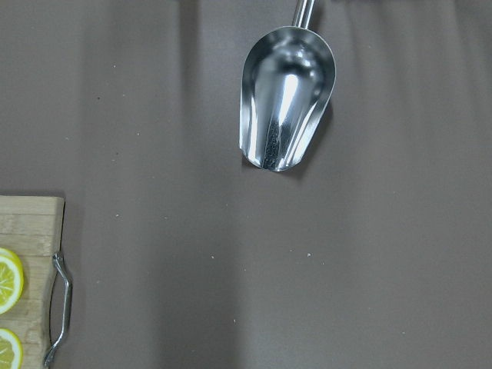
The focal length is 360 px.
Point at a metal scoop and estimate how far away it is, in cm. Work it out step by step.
Location: (289, 72)
Opposite edges: (282, 170), (292, 25)
Size in pixels = √((292 − 282)² + (170 − 25)²) = 145 px
True size ≈ 15.2 cm
Depth = focal length × true size / size in pixels = 360 × 15.2 / 145 = 37.7 cm
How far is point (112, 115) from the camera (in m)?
0.42
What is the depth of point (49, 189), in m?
0.41
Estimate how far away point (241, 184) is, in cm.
39.6
